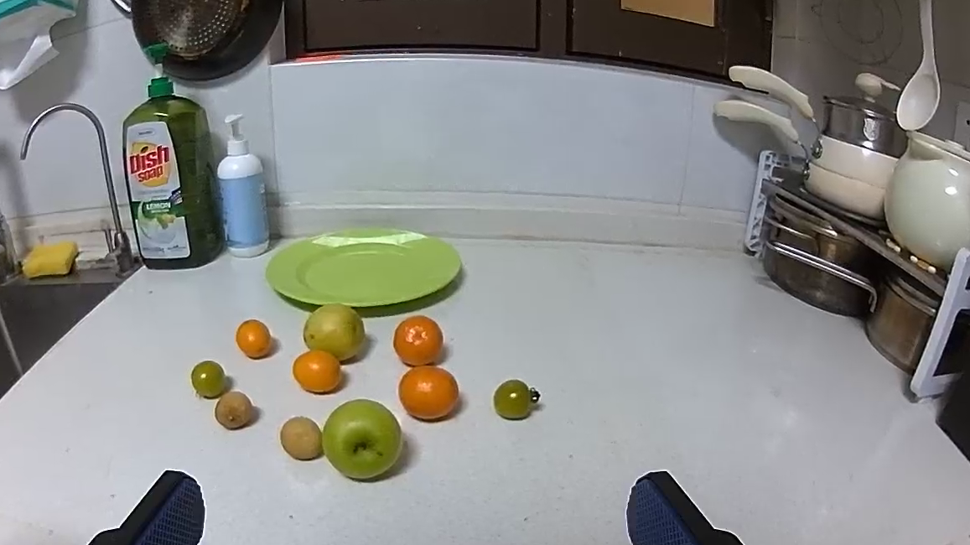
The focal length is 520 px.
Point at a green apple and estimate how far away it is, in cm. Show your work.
Location: (361, 437)
Edge pixels: (362, 399), (362, 480)
Apparent span = 480 − 399 = 81 px
Real span ≈ 5.1 cm
Distance from the camera = focal length × real span ÷ apparent span = 520 × 5.1 ÷ 81 = 32.7 cm
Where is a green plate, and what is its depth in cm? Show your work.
Location: (365, 267)
Edge pixels: (265, 271), (461, 271)
Apparent span = 461 − 265 = 196 px
Real span ≈ 22.2 cm
Distance from the camera = focal length × real span ÷ apparent span = 520 × 22.2 ÷ 196 = 58.9 cm
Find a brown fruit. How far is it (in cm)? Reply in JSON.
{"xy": [303, 437], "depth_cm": 32.9}
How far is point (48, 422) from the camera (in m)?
0.35
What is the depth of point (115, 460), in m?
0.32
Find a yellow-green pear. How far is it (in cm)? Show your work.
Location: (334, 330)
Edge pixels: (307, 319), (365, 343)
Apparent span = √((365 − 307)² + (343 − 319)²) = 63 px
Real span ≈ 5.3 cm
Distance from the camera = focal length × real span ÷ apparent span = 520 × 5.3 ÷ 63 = 43.7 cm
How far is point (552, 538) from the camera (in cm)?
27.6
